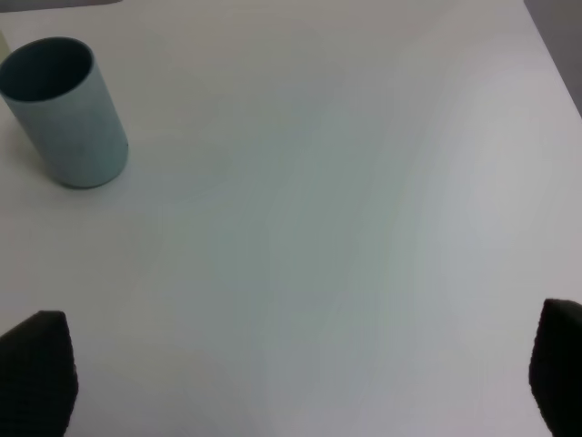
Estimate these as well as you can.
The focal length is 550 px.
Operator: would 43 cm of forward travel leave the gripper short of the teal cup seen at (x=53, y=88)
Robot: No
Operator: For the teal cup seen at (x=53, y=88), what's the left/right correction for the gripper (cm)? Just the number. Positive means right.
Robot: -19
